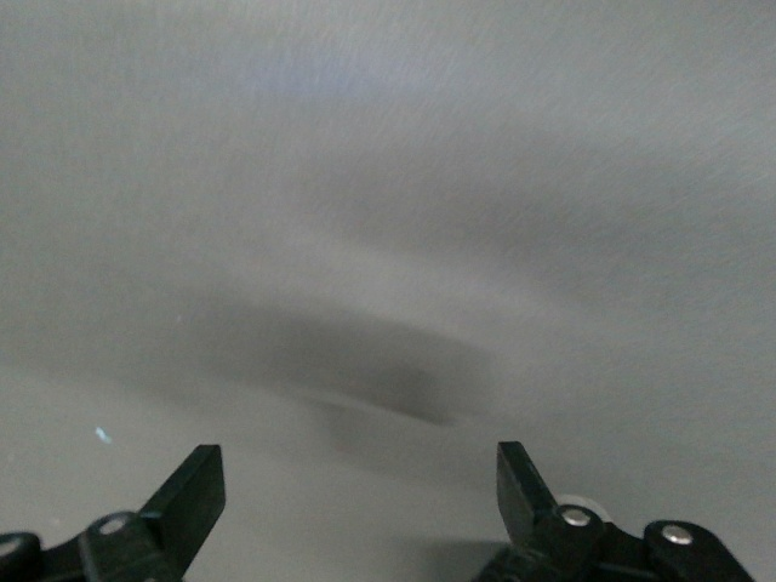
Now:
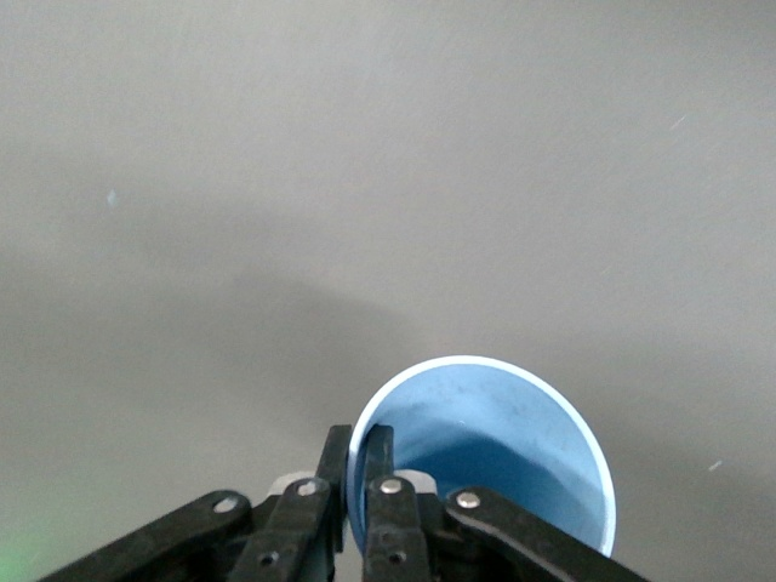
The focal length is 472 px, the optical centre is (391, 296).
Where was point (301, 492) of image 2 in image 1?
on the gripper
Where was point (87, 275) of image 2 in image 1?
[75, 509]
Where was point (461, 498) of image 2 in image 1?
on the gripper
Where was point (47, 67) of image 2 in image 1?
out of view
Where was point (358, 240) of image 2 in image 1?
hidden
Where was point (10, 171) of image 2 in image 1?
out of view
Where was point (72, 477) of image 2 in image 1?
out of view
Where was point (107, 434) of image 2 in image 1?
out of view
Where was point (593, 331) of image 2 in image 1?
out of view
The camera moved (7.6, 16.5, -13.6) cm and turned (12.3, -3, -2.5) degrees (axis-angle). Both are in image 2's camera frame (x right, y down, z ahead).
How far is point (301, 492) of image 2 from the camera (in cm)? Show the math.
Same point in image 1: it moves with the camera, so can't triangulate
Depth ≈ 11.7 cm
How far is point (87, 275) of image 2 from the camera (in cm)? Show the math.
Same point in image 1: (75, 509)
Lens distortion: small
With the camera's turn undone = (75, 509) rotated by (-12.3, 3, 2.5) degrees = (61, 620)
Shift in y = 620 − 275 = 345 px
Pixels from centre = 620 − 296 = 324 px
Depth = (focal length × move down − pixels from centre × move ahead) / shift = (472 × 16.5 − 324 × (-13.6)) / 345 = (7788 − (-4406.4)) / 345 = 12194.4 / 345 = 35.3 cm
